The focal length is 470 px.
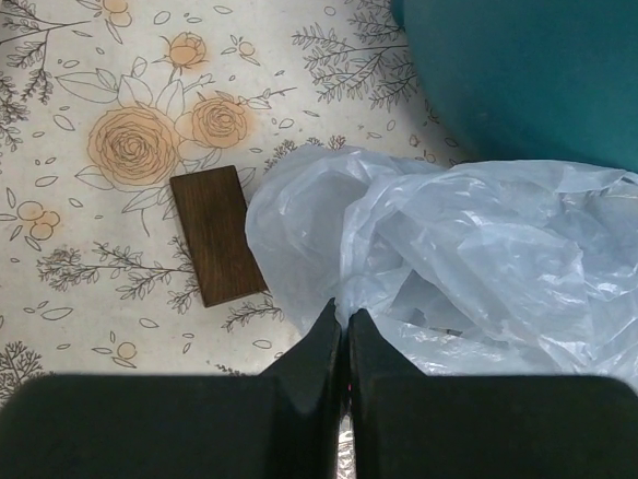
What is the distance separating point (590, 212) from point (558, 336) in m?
0.058

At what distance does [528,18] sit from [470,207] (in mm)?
71

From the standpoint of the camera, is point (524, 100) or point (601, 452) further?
point (524, 100)

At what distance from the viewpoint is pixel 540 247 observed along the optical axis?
164 mm

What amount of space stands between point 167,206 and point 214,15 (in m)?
0.103

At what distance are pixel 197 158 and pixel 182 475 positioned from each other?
0.214 metres

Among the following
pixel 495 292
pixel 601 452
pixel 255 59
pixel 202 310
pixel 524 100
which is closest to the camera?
pixel 601 452

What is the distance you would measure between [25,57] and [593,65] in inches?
9.24

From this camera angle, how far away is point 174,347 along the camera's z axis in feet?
0.703

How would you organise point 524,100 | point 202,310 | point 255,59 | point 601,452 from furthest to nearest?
point 255,59
point 202,310
point 524,100
point 601,452

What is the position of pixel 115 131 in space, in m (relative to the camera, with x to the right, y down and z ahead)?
(-0.093, -0.050, 0.223)

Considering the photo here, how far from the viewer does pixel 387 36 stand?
0.892ft

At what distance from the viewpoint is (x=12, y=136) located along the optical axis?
0.695 ft

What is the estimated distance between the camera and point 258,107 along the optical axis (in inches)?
9.59

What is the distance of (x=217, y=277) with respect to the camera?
0.690ft

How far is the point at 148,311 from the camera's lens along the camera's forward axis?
21.4cm

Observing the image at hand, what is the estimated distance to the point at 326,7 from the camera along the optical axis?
0.868ft

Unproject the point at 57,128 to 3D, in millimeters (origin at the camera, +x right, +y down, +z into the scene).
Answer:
(-116, -49, 217)

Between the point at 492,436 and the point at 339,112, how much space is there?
23.9 centimetres

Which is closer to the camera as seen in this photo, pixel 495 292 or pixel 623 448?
pixel 623 448

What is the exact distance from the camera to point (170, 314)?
0.216 m

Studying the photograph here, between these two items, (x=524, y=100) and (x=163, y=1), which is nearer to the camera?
(x=524, y=100)

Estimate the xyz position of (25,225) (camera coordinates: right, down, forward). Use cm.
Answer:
(-12.4, -0.6, 20.7)
